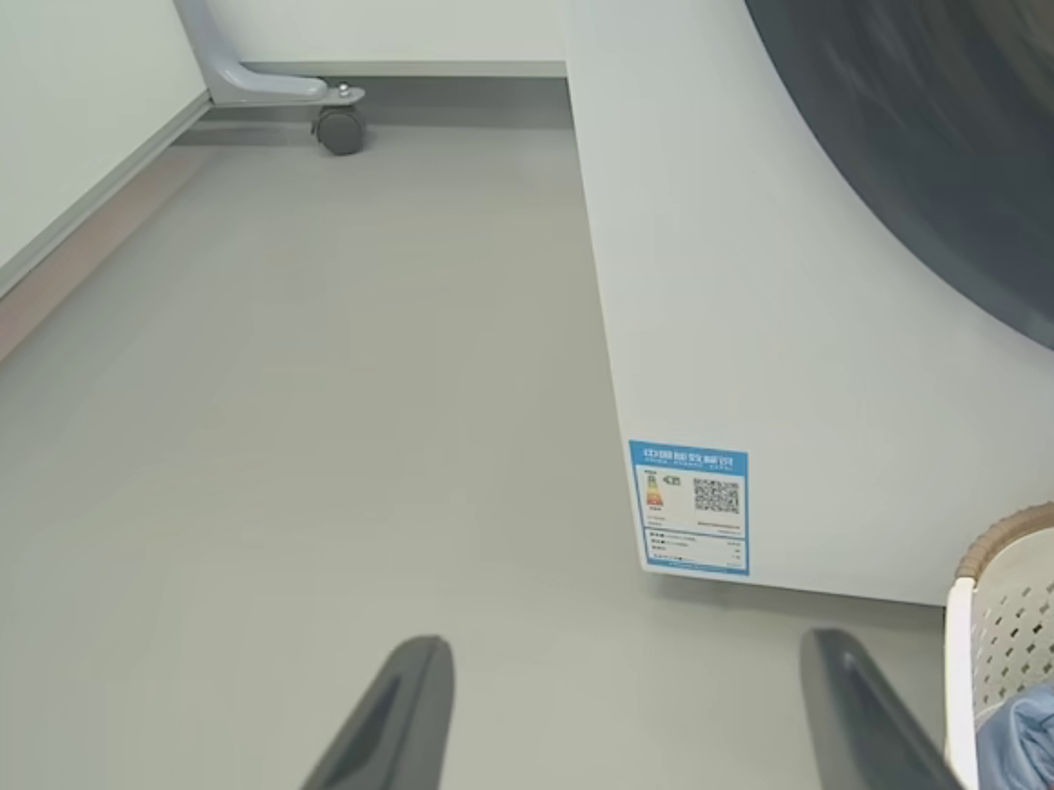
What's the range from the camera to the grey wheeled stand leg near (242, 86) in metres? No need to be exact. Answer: 0.90 meters
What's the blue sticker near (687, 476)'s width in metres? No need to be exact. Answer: 0.06 meters
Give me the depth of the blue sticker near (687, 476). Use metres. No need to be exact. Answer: 0.46 meters
